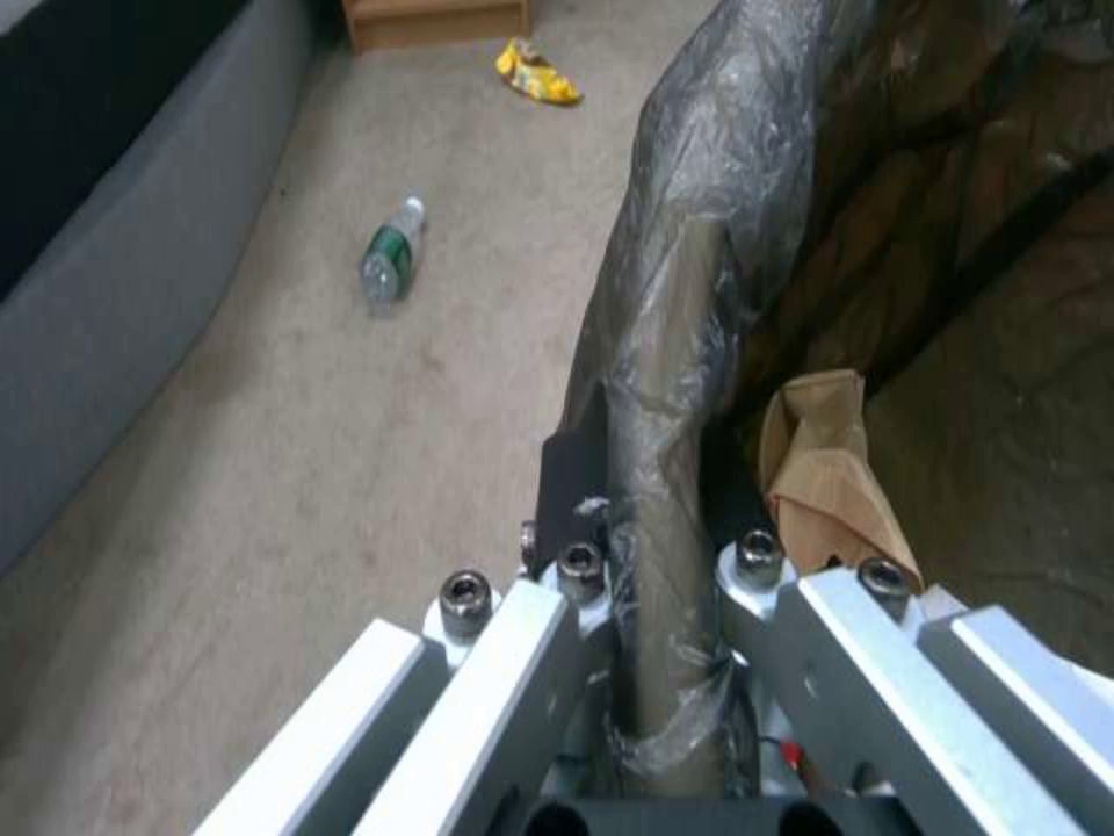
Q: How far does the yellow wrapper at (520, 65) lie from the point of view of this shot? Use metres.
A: I'd say 1.09 metres.
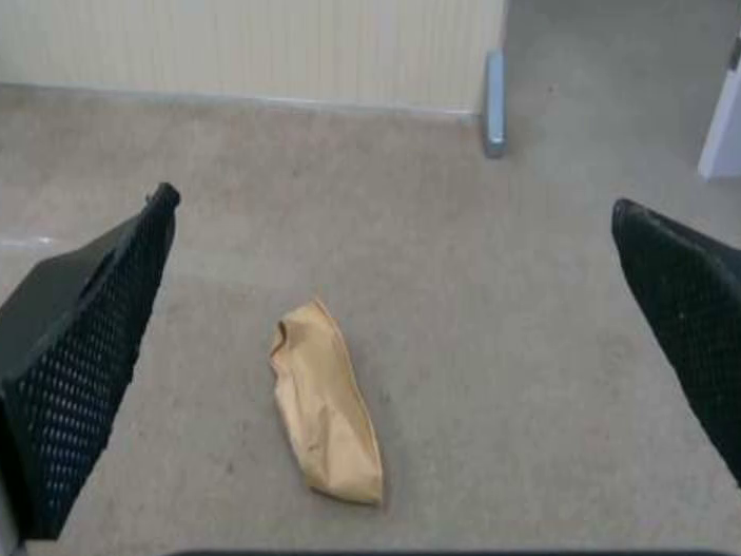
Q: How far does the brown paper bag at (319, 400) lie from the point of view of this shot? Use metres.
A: I'd say 0.51 metres.
